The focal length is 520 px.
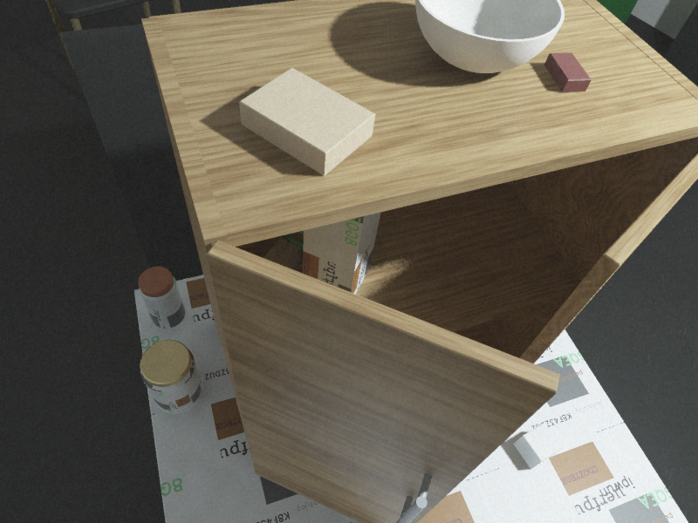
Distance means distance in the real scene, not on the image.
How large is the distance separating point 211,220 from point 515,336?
2.359 ft

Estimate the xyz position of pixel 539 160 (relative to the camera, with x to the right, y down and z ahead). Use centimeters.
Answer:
(16.5, -8.7, 45.2)

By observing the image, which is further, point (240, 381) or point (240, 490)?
point (240, 490)

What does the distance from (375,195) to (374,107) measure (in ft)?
0.356

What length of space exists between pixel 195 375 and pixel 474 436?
0.559m

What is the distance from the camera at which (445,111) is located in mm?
481

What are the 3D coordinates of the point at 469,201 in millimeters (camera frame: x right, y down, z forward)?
(190, -94, 825)

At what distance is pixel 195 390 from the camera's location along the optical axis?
2.858 ft

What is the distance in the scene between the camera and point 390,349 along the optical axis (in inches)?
14.48

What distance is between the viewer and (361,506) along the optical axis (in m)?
0.740

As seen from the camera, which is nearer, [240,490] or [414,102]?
[414,102]

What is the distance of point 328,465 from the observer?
65.0 centimetres

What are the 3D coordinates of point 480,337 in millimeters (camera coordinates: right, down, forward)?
(256, 149, 1022)

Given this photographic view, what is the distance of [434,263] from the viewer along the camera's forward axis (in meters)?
0.748

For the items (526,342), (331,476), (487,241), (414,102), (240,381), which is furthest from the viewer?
(526,342)

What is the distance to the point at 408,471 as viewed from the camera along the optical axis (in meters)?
0.548

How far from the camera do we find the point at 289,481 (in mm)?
799

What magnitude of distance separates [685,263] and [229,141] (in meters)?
2.102

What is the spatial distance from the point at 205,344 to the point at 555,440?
2.099 ft

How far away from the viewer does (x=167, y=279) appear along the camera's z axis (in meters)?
0.909

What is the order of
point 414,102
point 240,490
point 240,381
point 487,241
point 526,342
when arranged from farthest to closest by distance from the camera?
point 526,342 → point 240,490 → point 487,241 → point 240,381 → point 414,102

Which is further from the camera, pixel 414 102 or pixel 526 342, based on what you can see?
pixel 526 342

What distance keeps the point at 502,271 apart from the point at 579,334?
1198mm
